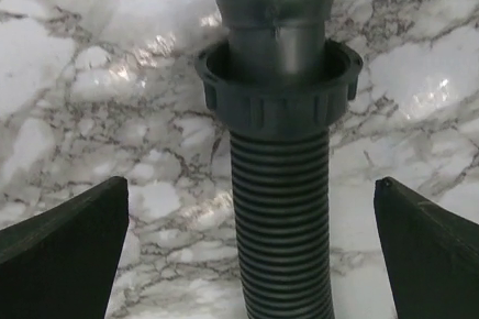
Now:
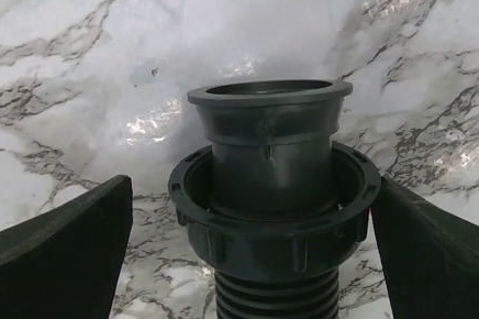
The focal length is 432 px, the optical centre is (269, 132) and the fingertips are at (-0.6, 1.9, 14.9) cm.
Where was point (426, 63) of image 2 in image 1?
out of view
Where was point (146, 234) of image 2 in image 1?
[159, 90]
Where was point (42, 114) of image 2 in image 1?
out of view
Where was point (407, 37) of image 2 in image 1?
out of view
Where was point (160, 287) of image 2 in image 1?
[173, 138]
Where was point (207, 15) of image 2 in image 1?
out of view
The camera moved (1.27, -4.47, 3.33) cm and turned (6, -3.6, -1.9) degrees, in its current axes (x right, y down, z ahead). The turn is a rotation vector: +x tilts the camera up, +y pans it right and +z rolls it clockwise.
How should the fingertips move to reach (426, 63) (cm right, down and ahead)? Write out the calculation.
Match in image 1: out of view, so can't triangulate
Estimated depth ≈ 17.0 cm
Right of the camera = (x - centre x) · depth / focal length = (426 - 269) · 17.0 / 432 = 6.2 cm
Down from the camera = (y - centre y) · depth / focal length = (63 - 132) · 17.0 / 432 = -2.7 cm
Offset = (right, down, depth) - fingertips = (6.2, -2.7, 17.0) - (-0.6, 1.9, 14.9) = (6.8, -4.6, 2.1) cm
If I closed now, would that point be between the fingertips? no
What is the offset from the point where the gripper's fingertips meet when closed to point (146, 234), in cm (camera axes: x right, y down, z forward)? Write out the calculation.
Match in image 1: (159, 90)
Lens distortion: small
With the camera's turn undone = (159, 90) rotated by (-6, 3.6, 1.9) degrees = (189, 133)
Disparity in y = 133 - 234 = -101 px
Pixels from centre = 133 - 132 = 1 px
Depth = (focal length · move down - pixels from centre · move ahead) / disparity = (432 · (-4.47) - 1 · 3.33) / (-101) = (-1931.04 - 3.33) / (-101) = -1934.37 / (-101) = 19.2 cm
Right of the camera = (x - centre x) · depth / focal length = (146 - 269) · 19.2 / 432 = -5.5 cm
Down from the camera = (y - centre y) · depth / focal length = (234 - 132) · 19.2 / 432 = 4.5 cm
Offset = (right, down, depth) - fingertips = (-5.5, 4.5, 19.2) - (-0.6, 1.9, 14.9) = (-4.9, 2.6, 4.3) cm
If I closed now, would that point be between the fingertips? no
